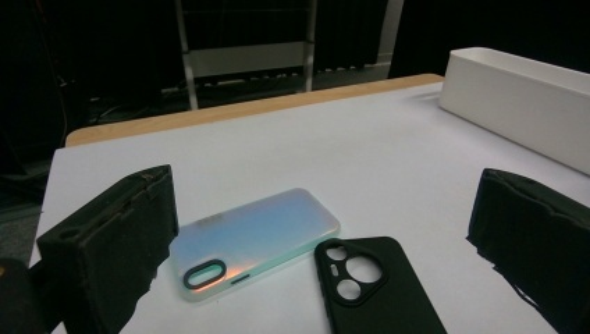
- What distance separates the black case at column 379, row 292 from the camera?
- 223 millimeters
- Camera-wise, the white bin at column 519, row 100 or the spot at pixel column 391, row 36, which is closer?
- the white bin at column 519, row 100
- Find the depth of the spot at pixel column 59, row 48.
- 1569 millimeters
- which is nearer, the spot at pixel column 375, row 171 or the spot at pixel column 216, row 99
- the spot at pixel column 375, row 171
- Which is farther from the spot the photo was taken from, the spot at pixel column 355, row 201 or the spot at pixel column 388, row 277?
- the spot at pixel column 355, row 201
